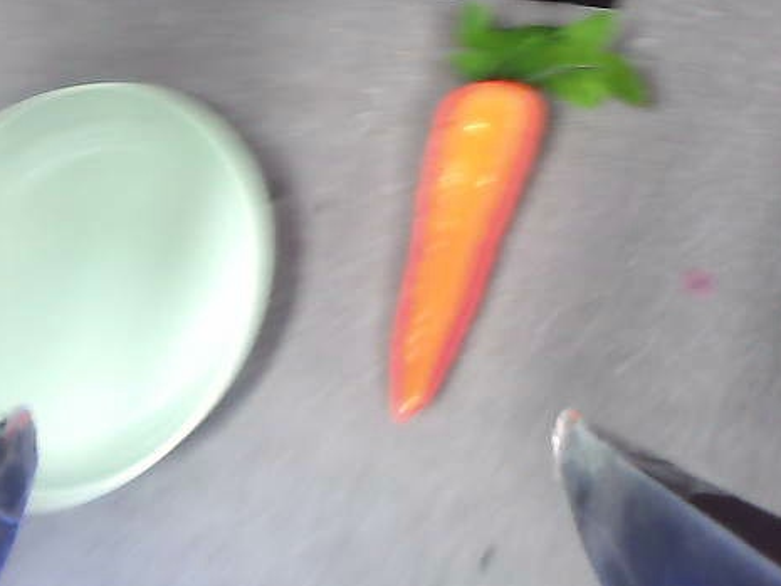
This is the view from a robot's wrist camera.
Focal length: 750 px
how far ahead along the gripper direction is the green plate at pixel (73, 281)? around 23.3 cm
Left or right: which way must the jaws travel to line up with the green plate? left
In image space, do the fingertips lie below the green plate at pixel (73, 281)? yep
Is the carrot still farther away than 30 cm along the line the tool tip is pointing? nope
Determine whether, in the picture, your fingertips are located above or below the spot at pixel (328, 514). above
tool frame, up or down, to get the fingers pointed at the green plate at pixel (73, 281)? down
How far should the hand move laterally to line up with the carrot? right by 6.5 cm
